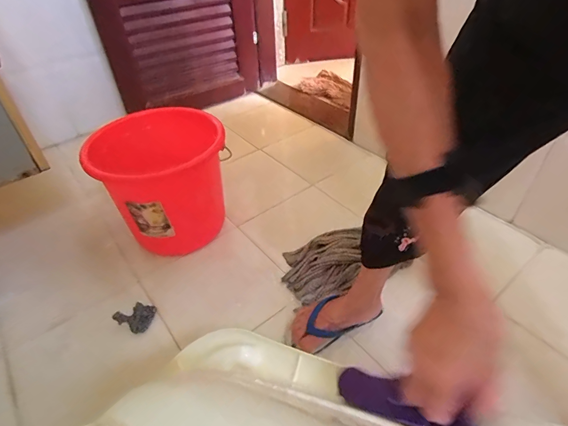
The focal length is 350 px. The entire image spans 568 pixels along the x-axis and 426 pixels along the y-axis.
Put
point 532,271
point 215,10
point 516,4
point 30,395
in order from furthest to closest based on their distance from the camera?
point 215,10 > point 532,271 > point 30,395 > point 516,4

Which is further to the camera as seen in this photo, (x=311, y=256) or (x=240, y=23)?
(x=240, y=23)

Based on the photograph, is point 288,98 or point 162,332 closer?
point 162,332

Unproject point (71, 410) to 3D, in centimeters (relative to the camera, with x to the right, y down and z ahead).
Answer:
(-42.7, 39.8, 70.0)

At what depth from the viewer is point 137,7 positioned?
118.8 centimetres

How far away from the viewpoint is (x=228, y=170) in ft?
4.294

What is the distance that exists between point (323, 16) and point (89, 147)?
142.5 centimetres

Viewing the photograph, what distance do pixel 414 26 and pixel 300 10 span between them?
1751mm

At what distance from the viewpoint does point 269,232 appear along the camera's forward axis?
3.305ft

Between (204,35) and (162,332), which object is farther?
(204,35)

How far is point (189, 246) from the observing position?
36.77 inches

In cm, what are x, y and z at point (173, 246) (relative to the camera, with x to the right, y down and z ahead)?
(-28.3, 8.5, 89.3)

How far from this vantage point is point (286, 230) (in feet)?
3.319

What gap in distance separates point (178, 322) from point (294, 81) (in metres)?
1.596

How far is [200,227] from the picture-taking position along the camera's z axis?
0.941 metres

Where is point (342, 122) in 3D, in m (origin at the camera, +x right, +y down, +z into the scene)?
(0.236, -0.367, 1.403)

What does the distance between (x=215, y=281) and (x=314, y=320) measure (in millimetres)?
287

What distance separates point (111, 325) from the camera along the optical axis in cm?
76.7

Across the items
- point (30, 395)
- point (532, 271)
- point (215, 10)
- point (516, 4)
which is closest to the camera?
point (516, 4)

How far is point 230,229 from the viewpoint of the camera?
39.78 inches

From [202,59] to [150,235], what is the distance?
920 mm

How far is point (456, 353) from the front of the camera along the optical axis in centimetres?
28.2

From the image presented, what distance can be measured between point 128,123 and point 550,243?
1.114m
